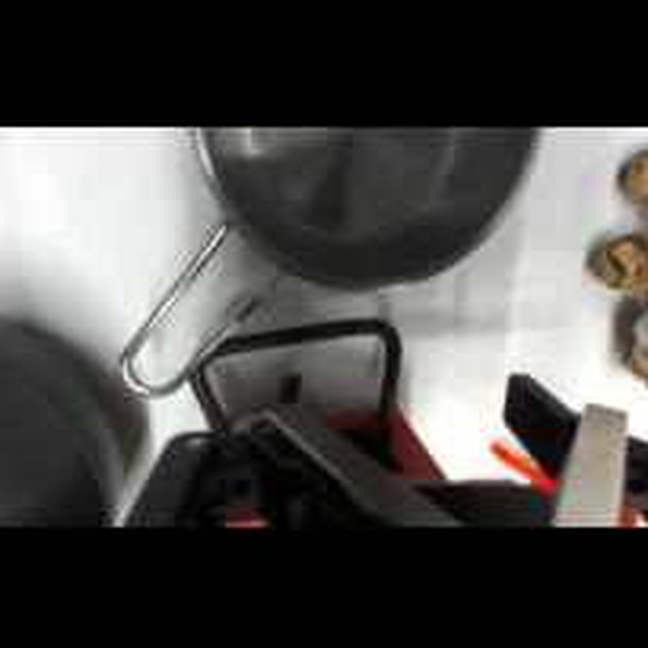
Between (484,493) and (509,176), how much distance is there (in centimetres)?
13.6

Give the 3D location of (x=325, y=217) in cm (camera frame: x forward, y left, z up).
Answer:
(19.7, -0.1, 5.4)

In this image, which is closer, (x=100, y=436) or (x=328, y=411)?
(x=100, y=436)

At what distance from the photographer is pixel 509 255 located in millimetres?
216

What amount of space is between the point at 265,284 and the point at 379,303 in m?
0.07

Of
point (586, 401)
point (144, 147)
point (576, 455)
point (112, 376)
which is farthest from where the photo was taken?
point (586, 401)

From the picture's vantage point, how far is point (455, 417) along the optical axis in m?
0.24

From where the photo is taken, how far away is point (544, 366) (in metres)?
0.24

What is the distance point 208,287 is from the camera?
0.676 feet

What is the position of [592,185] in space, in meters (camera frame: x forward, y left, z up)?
(0.209, -0.146, 0.076)

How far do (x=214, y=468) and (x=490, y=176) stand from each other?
0.535ft

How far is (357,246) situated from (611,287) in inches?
5.55

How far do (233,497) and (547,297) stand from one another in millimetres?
208

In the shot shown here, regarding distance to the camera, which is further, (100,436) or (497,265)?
(497,265)

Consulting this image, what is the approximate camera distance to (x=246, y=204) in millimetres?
169

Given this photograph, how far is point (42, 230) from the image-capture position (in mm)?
192

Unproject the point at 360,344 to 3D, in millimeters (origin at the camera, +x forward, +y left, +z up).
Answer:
(223, -21, -12)

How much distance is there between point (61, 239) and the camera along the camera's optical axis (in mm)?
194

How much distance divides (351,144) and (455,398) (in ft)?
0.52

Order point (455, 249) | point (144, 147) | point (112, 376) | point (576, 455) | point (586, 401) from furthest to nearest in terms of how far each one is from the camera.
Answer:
point (586, 401) > point (112, 376) > point (144, 147) > point (455, 249) > point (576, 455)

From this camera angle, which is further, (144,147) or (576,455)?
(144,147)

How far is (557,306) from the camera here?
0.743 ft

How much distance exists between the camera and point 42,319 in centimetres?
20.3
